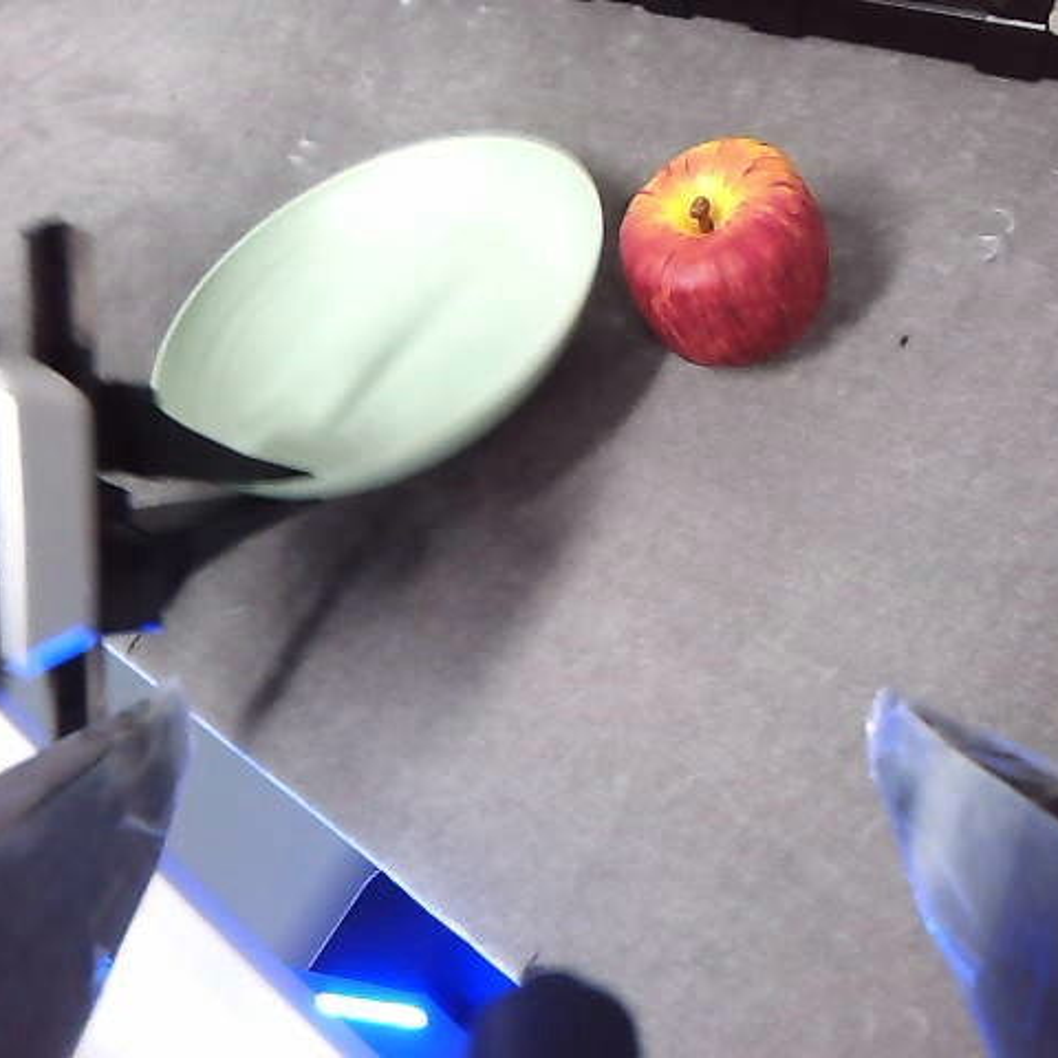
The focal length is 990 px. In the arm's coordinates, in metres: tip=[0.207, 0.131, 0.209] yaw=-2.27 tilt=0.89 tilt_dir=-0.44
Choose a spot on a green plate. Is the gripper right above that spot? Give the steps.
Green plate: at (375, 325)
Spot straight below the gripper: (728, 904)
Offset right in the image ~ -0.128 m
Offset up in the image ~ 0.232 m
Image right, in the arm's axes = (cos(yaw), sin(yaw)) = (cos(-2.27), sin(-2.27)) = (-0.644, -0.765)
Image up, in the arm's axes = (-sin(yaw), cos(yaw)) = (0.765, -0.644)
Move = offset right * image right + offset up * image up = -0.128 * (-0.644, -0.765) + 0.232 * (0.765, -0.644) = (0.260, -0.051) m
New position = tip + move = (0.207, 0.131) + (0.260, -0.051) = (0.467, 0.080) m
Distance to move = sqrt(0.260**2 + (-0.051)**2) = 0.265 m
Lined up (within 0.02 m)? 0.265 >= 0.02, so no
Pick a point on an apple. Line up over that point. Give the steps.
Apple: at (724, 236)
Spot straight below the gripper: (728, 904)
Offset right in the image ~ 0.024 m
Offset up in the image ~ 0.192 m
Image right, in the arm's axes = (cos(yaw), sin(yaw)) = (cos(-2.27), sin(-2.27)) = (-0.644, -0.765)
Image up, in the arm's axes = (-sin(yaw), cos(yaw)) = (0.765, -0.644)
Move = offset right * image right + offset up * image up = 0.024 * (-0.644, -0.765) + 0.192 * (0.765, -0.644) = (0.131, -0.142) m
New position = tip + move = (0.207, 0.131) + (0.131, -0.142) = (0.338, -0.011) m
Distance to move = sqrt(0.131**2 + (-0.142)**2) = 0.193 m
Lined up to begin with (within 0.02 m)? 0.193 >= 0.02, so no
